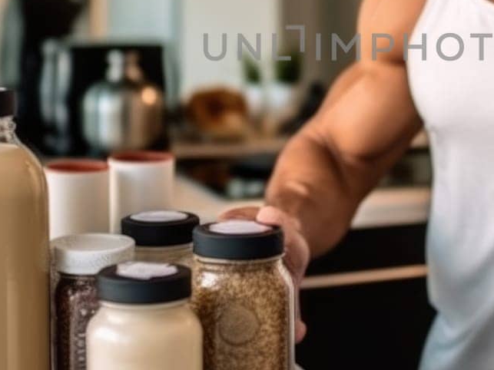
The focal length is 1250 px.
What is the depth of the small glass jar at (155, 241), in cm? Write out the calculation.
Edges: (120, 223), (199, 223)
Real span: about 6.2 cm
Apparent span = 199 - 120 = 79 px
Distance from the camera = focal length * real span / apparent span = 1250 * 6.2 / 79 = 98.1 cm
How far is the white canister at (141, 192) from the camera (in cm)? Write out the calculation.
Edges: (119, 152), (119, 231)
Real span: about 8.3 cm
Apparent span = 231 - 152 = 79 px
Distance from the camera = focal length * real span / apparent span = 1250 * 8.3 / 79 = 131.3 cm
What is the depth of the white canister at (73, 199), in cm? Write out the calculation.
Edges: (77, 158), (77, 234)
Real span: about 7.6 cm
Apparent span = 234 - 158 = 76 px
Distance from the camera = focal length * real span / apparent span = 1250 * 7.6 / 76 = 125.0 cm
